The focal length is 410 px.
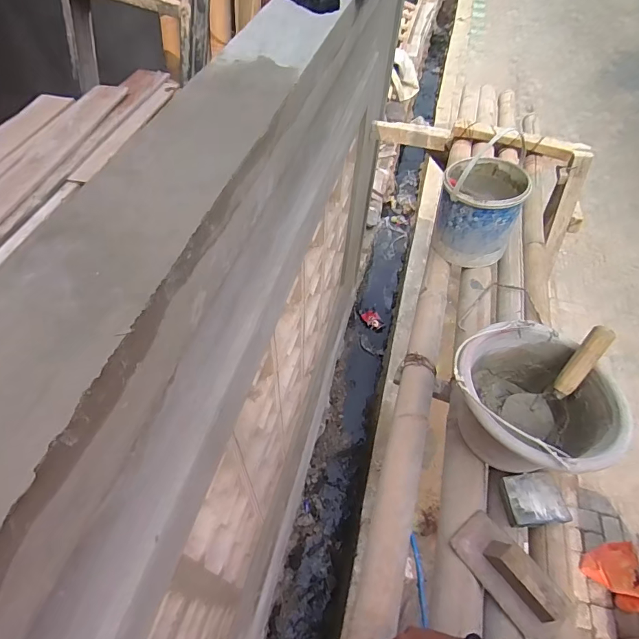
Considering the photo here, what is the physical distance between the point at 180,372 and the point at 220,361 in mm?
98

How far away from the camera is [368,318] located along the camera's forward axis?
2941 millimetres

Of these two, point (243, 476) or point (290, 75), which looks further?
point (243, 476)

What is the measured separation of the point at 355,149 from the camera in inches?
47.79

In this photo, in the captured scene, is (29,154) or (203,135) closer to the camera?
(203,135)

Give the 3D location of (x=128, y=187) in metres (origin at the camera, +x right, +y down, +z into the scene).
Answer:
(-0.176, -0.121, 0.379)

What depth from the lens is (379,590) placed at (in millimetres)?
588

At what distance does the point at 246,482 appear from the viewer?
0.854 metres

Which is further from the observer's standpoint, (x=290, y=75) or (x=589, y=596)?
(x=589, y=596)

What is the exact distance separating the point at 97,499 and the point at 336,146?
786mm

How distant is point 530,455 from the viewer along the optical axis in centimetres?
54.5

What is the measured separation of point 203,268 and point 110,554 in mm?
268

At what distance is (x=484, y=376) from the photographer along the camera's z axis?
722 millimetres

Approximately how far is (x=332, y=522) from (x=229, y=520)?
156.5cm

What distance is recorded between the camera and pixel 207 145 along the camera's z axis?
1.391 feet

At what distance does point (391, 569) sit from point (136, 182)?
0.605m

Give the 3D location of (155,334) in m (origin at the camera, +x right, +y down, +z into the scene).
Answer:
(-0.130, 0.012, 0.327)

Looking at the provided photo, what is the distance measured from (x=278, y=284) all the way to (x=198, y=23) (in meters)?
0.824

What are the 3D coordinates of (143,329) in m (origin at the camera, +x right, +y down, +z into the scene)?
(-0.131, 0.007, 0.308)

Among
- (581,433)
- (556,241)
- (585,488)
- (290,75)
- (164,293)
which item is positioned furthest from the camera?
(585,488)

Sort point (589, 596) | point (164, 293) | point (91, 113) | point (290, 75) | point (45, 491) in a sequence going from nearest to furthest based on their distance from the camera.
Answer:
point (45, 491) → point (164, 293) → point (290, 75) → point (91, 113) → point (589, 596)

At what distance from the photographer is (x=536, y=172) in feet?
3.993

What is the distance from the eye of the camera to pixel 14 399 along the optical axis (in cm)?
25.4
